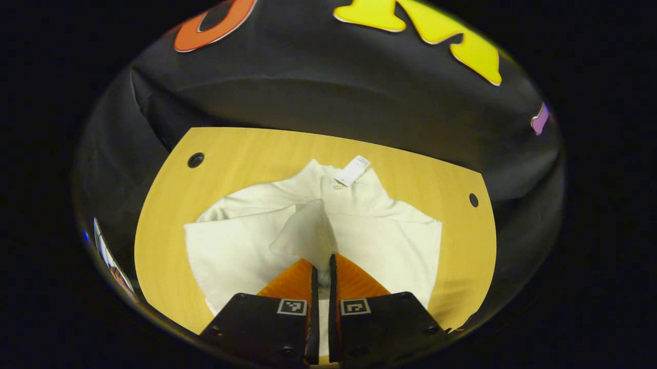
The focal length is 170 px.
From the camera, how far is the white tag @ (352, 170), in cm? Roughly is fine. 36 centimetres
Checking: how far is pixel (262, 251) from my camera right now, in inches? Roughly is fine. 9 inches
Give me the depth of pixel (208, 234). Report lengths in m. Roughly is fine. 0.22 metres
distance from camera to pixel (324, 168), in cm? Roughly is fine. 35 centimetres
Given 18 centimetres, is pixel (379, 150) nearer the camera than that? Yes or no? no
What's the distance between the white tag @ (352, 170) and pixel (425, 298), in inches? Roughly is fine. 14 inches
